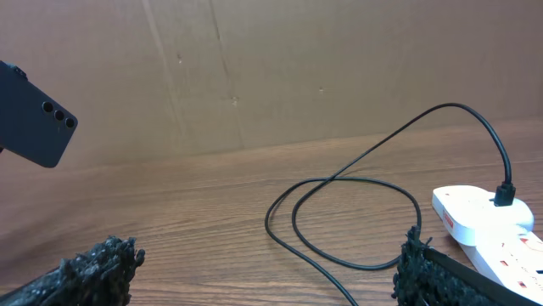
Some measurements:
For this photo, is pixel (439, 62) or pixel (248, 138) closer to the camera? Pixel (439, 62)
Which is at less depth: pixel (324, 208) or the brown cardboard wall at pixel (297, 68)? Pixel (324, 208)
Give me the direct distance from pixel (84, 92) to the brown cardboard wall at pixel (297, 68). (in millimetres) ~512 millimeters
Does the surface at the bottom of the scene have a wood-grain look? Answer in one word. Yes
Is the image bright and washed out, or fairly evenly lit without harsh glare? It is fairly evenly lit without harsh glare.
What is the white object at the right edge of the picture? A power strip
